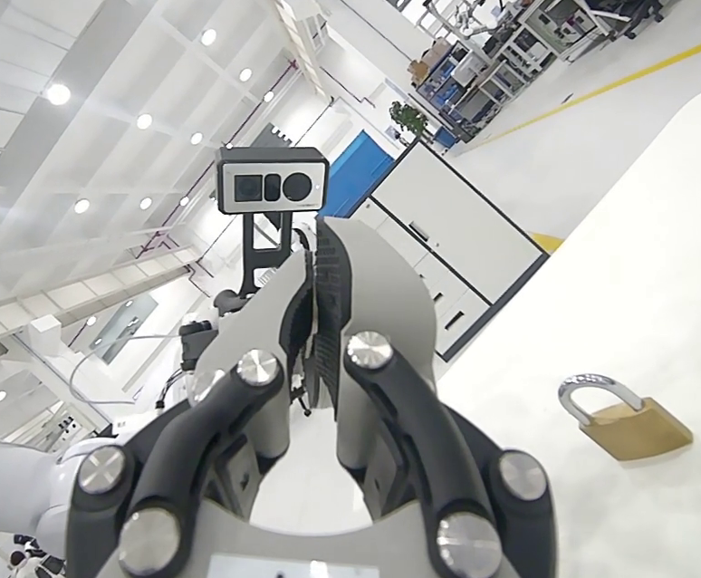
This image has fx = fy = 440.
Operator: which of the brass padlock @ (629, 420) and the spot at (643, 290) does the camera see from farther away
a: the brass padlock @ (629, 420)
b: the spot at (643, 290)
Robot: b
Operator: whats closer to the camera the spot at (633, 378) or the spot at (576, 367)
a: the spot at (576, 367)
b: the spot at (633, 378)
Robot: b
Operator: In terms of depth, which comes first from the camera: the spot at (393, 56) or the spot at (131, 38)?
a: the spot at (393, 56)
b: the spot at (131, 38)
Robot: b
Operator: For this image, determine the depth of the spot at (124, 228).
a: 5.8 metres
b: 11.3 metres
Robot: a
